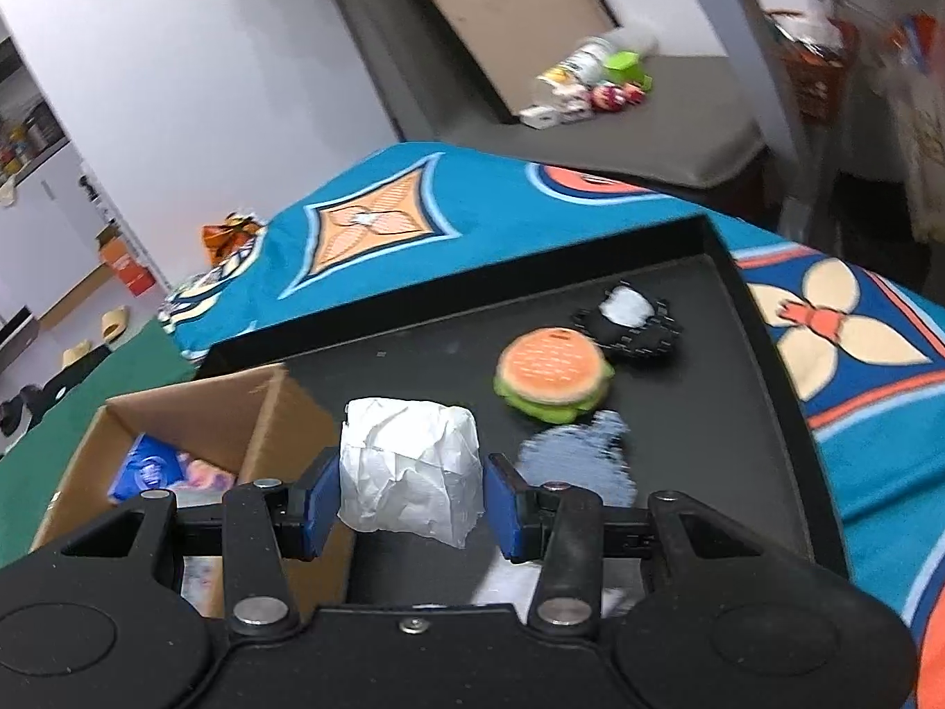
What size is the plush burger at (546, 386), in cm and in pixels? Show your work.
Physical span ≈ 5.5 cm
Edge pixels: (529, 417), (578, 331)
Span in pixels = sqrt((578 - 529)^2 + (417 - 331)^2) = 99 px
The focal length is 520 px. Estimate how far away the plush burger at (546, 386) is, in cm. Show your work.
Distance from the camera = focal length * physical span / span in pixels = 520 * 5.5 / 99 = 28.9 cm
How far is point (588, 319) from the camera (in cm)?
29.7
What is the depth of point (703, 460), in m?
0.225
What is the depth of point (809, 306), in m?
0.250
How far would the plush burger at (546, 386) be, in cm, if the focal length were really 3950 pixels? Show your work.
Distance from the camera = focal length * physical span / span in pixels = 3950 * 5.5 / 99 = 219.4 cm
